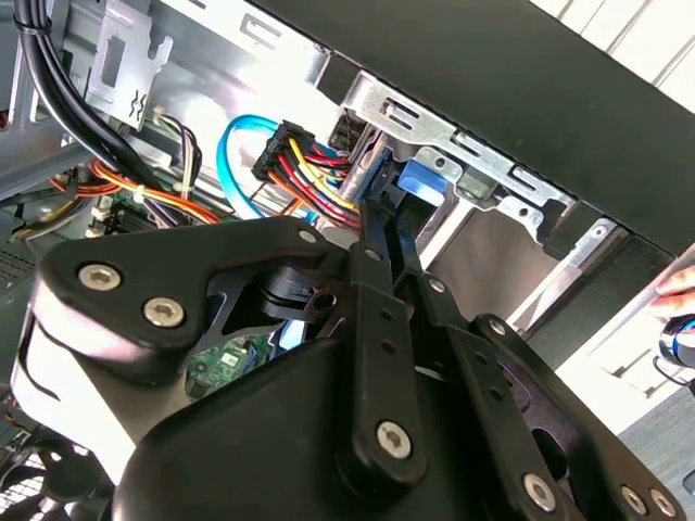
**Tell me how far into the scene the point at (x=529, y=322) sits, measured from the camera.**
It's roughly 16.3 centimetres from the lens.

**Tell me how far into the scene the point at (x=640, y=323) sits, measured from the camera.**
It's roughly 35.7 centimetres from the lens.

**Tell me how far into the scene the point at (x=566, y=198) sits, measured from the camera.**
It's roughly 13.9 centimetres from the lens.

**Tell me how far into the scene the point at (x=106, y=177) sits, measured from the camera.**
It's roughly 22.1 centimetres from the lens.

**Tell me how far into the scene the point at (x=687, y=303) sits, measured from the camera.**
It's roughly 31.5 centimetres from the lens.

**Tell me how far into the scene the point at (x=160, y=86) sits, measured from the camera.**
It's roughly 29.4 centimetres from the lens.

